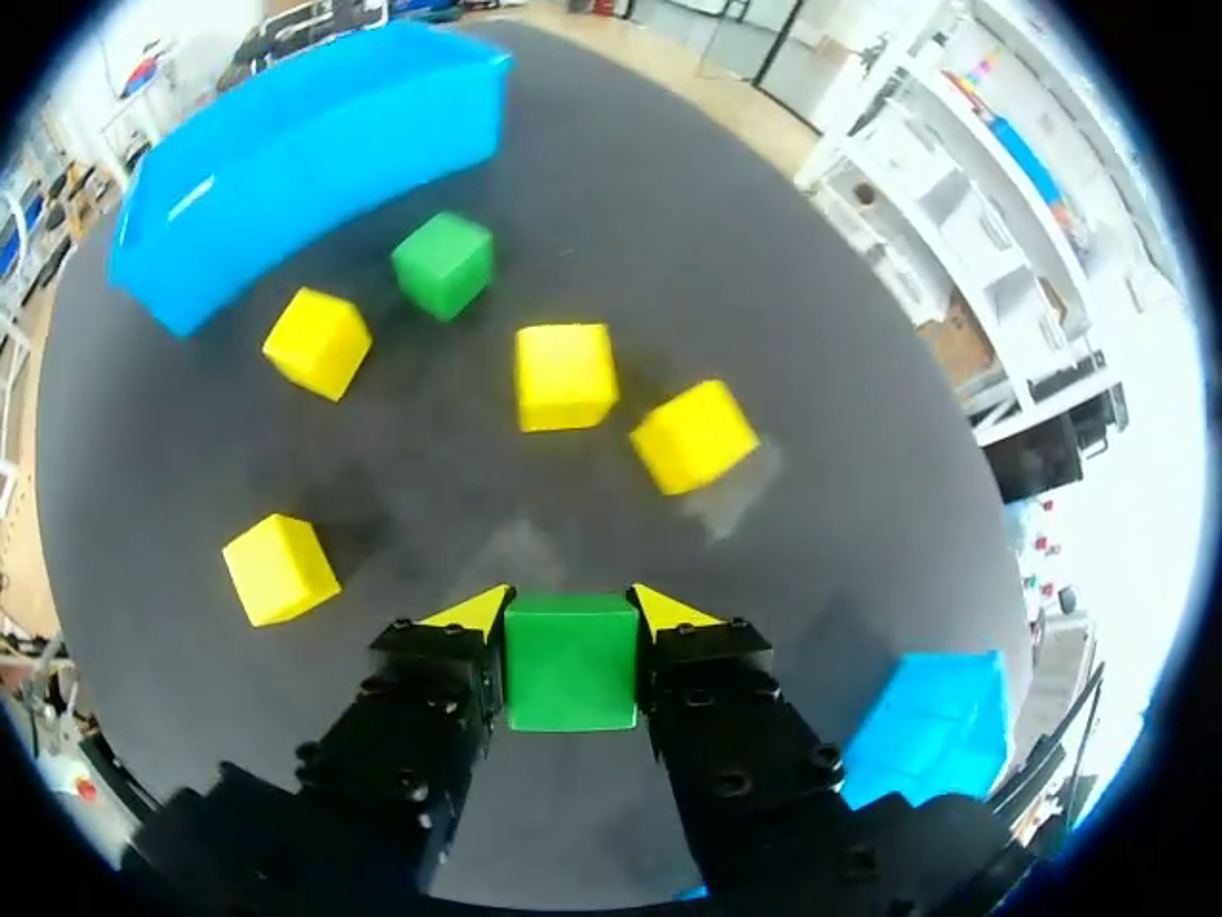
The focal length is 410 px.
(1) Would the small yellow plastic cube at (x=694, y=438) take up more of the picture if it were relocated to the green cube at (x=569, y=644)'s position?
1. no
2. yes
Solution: 2.
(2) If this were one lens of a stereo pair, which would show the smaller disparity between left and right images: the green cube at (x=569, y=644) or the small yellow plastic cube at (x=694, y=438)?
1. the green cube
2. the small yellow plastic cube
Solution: 2.
